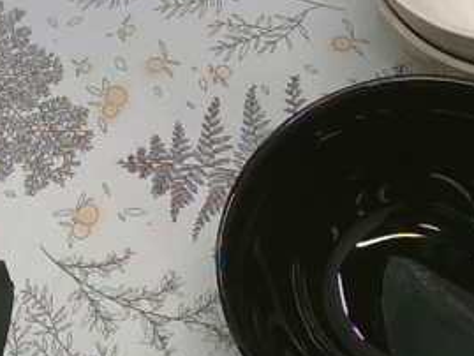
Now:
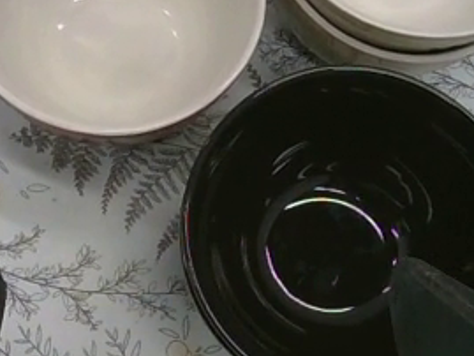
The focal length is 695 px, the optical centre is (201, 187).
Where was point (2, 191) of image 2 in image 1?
[102, 212]
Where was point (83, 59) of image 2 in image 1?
[194, 92]
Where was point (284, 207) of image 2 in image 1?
[359, 241]
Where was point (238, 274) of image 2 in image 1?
[294, 301]
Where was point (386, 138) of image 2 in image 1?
out of view
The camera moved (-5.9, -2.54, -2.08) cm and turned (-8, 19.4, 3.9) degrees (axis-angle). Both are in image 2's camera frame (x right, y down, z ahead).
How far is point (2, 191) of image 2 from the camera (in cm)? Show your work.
Match in image 1: (102, 212)
Lens distortion: small
With the camera's turn undone = (102, 212) rotated by (8, -19.4, -3.9) degrees = (-163, 127)
Parallax in x = -163 - 2 = -165 px
Pixels from centre = -163 - 201 = -364 px
Depth = (focal length * move right - pixels from centre * move ahead) / parallax = (695 * (-5.9) - (-364) * (-2.08)) / (-165) = (-4100.5 - 757.12) / (-165) = -4857.62 / (-165) = 29.4 cm
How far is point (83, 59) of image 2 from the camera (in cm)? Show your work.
Match in image 1: (194, 92)
Lens distortion: small
With the camera's turn undone = (194, 92) rotated by (8, -19.4, -3.9) degrees = (-67, -11)
Parallax in x = -67 - 83 = -150 px
Pixels from centre = -67 - 201 = -268 px
Depth = (focal length * move right - pixels from centre * move ahead) / parallax = (695 * (-5.9) - (-268) * (-2.08)) / (-150) = (-4100.5 - 557.44) / (-150) = -4657.94 / (-150) = 31.1 cm
